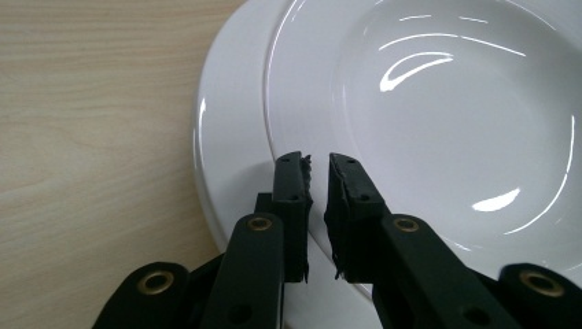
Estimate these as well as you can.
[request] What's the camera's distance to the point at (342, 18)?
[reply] About 15.3 cm
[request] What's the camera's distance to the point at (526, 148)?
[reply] About 17.5 cm
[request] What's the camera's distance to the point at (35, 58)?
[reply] About 13.7 cm
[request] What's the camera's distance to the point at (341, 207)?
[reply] About 8.0 cm
